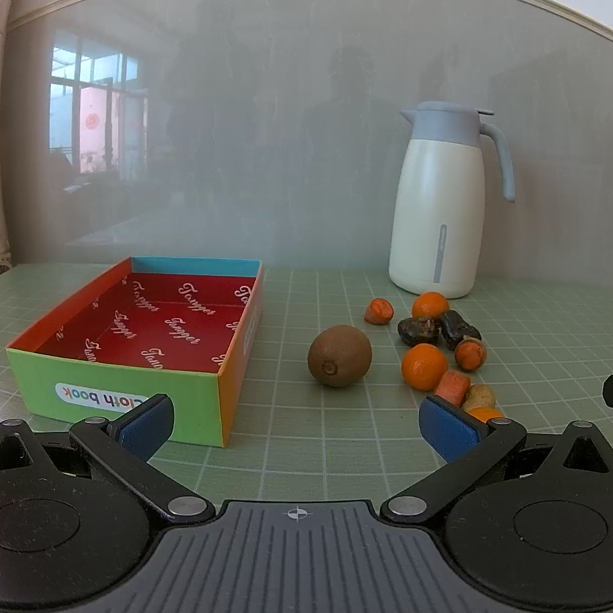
How far is the white thermos jug from where the picture was taken? 0.444 m
Planning a pinch grasp on the brown kiwi: how wide is it? 0.050 m
Let me know the depth of the box. 0.379 m
